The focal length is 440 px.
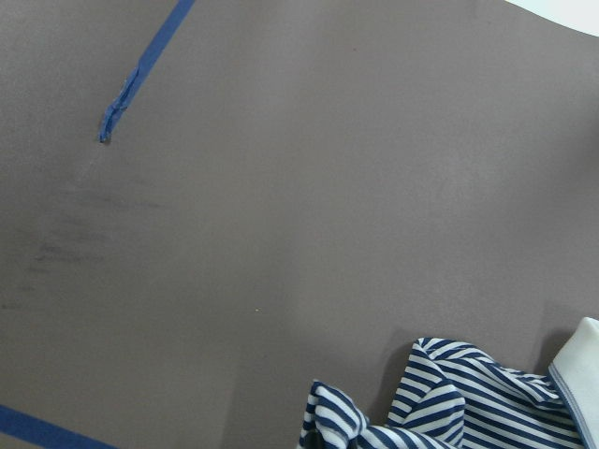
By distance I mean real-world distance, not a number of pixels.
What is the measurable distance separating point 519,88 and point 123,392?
1.094ft

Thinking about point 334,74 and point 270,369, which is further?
point 334,74

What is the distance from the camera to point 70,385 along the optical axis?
0.668 ft

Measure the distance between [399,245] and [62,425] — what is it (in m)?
0.196

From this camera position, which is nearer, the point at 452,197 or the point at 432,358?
the point at 432,358

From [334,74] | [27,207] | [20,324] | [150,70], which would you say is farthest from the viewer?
[334,74]

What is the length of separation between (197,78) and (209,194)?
0.270 feet

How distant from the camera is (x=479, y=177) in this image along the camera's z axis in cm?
29.1

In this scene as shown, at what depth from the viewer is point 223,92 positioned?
0.279m

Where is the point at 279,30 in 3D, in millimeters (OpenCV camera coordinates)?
(-14, -138, 306)

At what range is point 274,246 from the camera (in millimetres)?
247

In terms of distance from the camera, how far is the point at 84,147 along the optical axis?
24.8 centimetres

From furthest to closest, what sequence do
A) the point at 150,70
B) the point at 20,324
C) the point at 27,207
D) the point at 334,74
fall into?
the point at 334,74
the point at 150,70
the point at 27,207
the point at 20,324

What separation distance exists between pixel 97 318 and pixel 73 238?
1.77 inches

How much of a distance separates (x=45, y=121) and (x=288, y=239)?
0.156 metres

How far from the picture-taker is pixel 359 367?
0.231m

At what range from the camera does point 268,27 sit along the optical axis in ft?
1.001

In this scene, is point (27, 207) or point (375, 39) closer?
point (27, 207)

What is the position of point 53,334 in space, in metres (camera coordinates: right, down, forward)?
(-0.119, 0.052, 0.210)

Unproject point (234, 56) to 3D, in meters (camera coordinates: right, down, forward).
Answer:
(-0.044, -0.114, 0.291)

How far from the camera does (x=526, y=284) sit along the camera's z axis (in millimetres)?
267

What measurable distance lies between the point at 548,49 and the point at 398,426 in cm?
31.7

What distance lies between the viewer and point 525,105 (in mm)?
323
